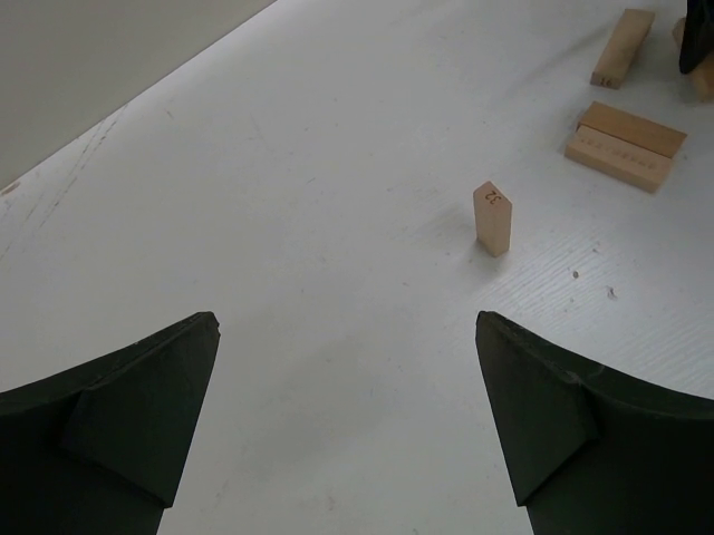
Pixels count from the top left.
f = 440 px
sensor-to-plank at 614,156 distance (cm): 34.0
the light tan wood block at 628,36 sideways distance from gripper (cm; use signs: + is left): -24.0
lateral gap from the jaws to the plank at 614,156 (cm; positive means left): -20.6
